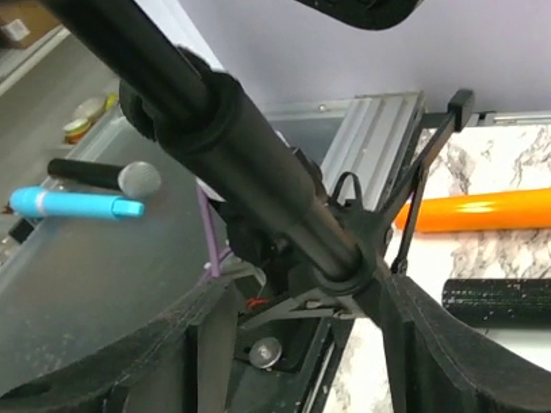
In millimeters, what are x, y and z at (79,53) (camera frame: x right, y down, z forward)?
(-894, -702, 2545)

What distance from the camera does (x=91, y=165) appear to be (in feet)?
2.589

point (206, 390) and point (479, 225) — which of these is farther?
point (479, 225)

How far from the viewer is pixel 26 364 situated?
601 mm

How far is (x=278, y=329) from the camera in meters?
0.487

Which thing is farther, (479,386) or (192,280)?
(192,280)

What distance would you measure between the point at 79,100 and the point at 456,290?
8.033ft

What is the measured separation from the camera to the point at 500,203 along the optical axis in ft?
1.476

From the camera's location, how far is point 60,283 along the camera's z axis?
680 mm

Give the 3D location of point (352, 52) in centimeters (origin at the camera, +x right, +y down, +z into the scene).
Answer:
(9.7, -19.3, 66.1)

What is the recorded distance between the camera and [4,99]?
2.249 metres

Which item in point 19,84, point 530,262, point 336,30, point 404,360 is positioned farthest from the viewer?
point 19,84

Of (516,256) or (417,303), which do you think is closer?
(417,303)

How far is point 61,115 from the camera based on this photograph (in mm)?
2462

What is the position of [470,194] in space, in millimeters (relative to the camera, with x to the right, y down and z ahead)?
(194, -12, 513)

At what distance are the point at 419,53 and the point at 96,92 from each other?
228.7 cm

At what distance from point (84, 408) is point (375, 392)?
38.3 centimetres

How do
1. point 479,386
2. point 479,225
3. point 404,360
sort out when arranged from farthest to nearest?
1. point 479,225
2. point 404,360
3. point 479,386

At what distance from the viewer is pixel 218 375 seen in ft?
0.412

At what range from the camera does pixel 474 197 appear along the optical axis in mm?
468

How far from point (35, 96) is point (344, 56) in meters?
2.028

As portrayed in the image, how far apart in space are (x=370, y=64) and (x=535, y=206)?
1.012 feet

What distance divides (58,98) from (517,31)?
7.480 feet
